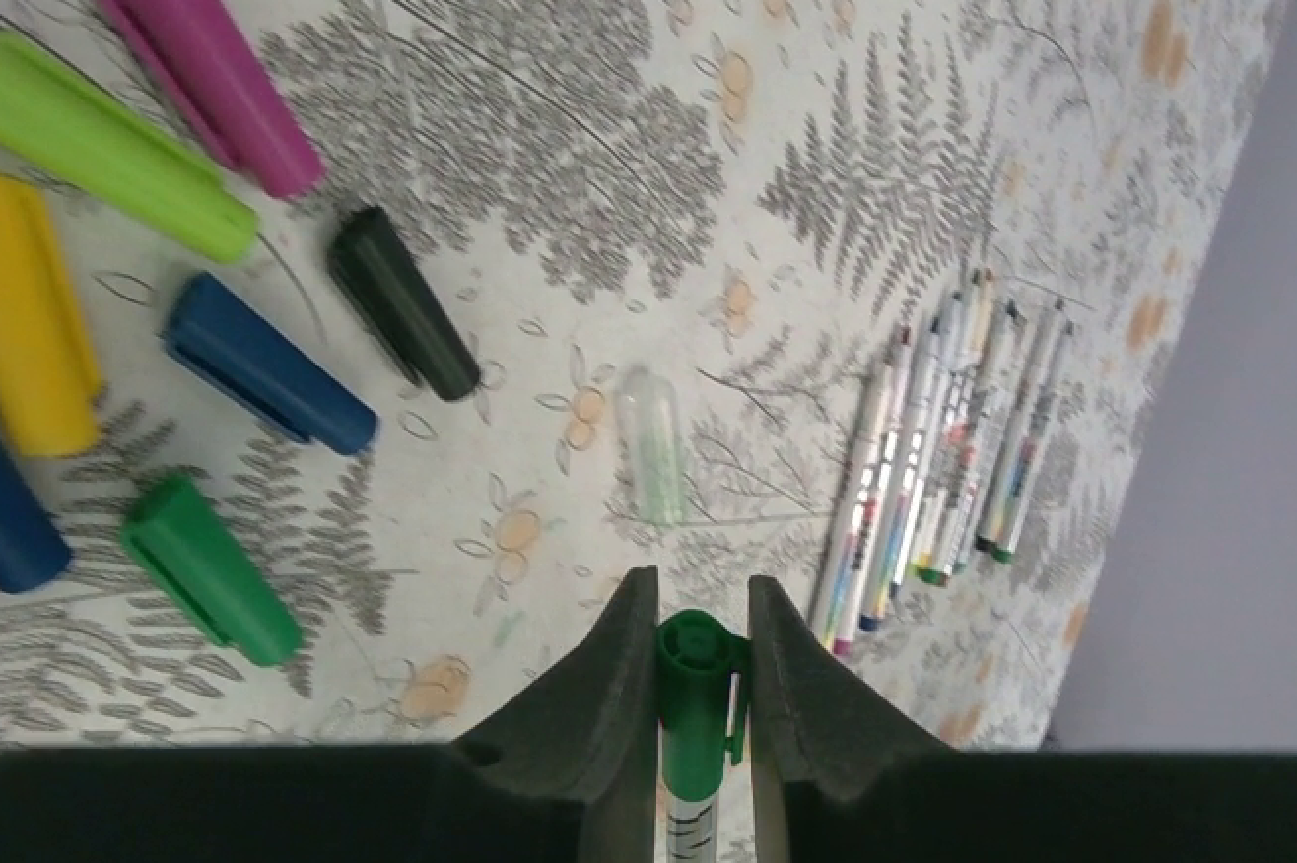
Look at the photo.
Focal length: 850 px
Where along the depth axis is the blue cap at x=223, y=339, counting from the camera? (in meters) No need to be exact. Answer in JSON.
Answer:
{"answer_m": 0.14}
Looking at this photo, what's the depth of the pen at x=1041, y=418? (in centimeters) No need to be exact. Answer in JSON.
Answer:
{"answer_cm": 45}
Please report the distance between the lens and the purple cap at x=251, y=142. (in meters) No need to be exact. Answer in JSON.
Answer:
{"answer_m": 0.14}
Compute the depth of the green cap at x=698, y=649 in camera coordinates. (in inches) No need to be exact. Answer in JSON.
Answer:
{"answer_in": 5}
